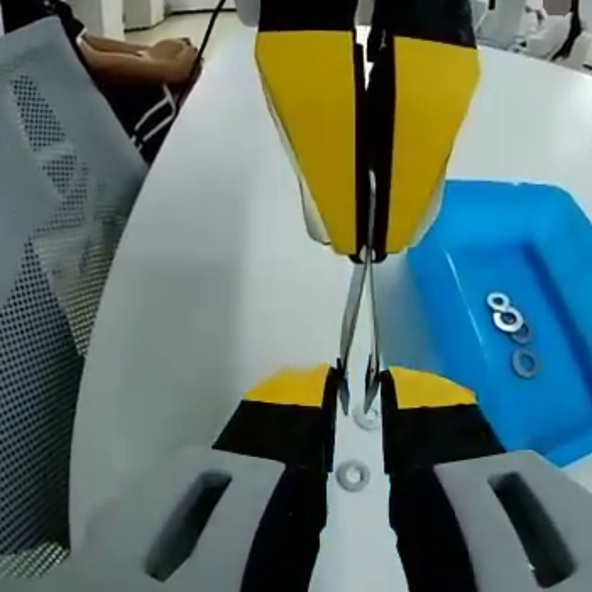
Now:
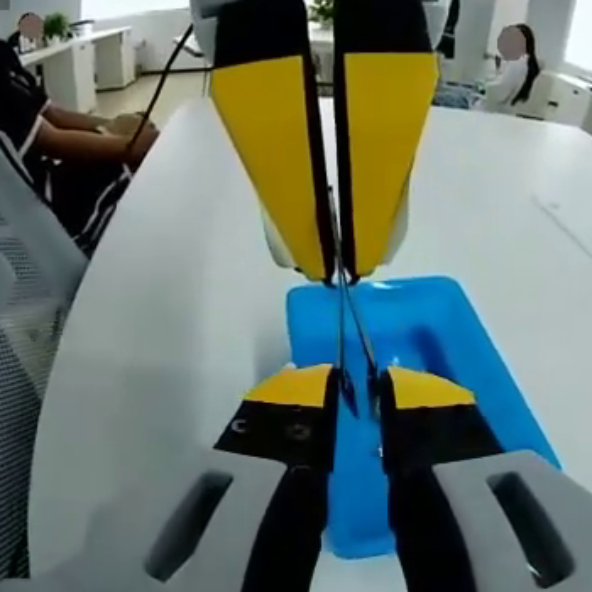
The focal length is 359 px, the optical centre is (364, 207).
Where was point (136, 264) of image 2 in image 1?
[209, 165]
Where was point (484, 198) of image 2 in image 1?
[554, 133]
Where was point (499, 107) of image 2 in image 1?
[543, 59]
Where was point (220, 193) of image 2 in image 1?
hidden
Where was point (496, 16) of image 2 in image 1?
out of view
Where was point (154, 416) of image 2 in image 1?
[246, 332]
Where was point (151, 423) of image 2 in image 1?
[241, 340]
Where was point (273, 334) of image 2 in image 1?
hidden
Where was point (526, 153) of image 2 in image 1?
[583, 100]
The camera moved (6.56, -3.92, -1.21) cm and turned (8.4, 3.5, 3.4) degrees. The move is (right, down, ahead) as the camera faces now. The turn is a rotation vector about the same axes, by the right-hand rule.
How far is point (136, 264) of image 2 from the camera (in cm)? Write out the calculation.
In image 1: (209, 165)
Lens distortion: too large to triangulate
Depth by eye ≈ 28.1 cm
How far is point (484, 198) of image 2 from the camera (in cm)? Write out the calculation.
In image 1: (554, 133)
Lens distortion: too large to triangulate
Depth by eye ≈ 48.8 cm
